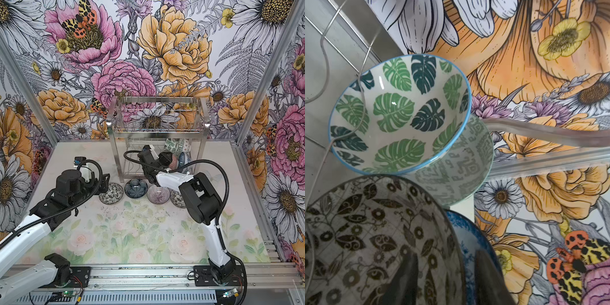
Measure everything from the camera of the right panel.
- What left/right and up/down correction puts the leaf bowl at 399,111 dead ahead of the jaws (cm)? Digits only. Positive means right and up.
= (-4.9, +2.8)
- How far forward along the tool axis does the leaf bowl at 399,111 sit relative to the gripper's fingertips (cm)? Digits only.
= 14.8
